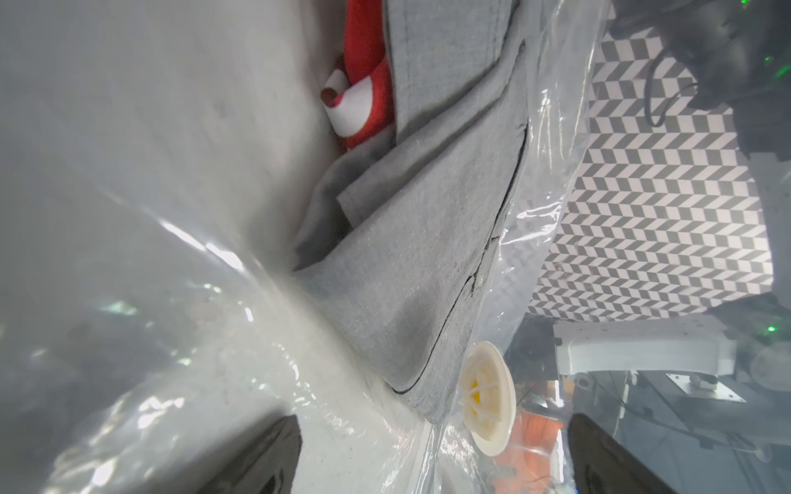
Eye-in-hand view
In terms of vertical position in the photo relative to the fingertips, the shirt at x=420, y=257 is further up.
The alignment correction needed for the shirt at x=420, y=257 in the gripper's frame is 0.7 cm to the right and 3.9 cm up.
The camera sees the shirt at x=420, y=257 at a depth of 10.4 cm.
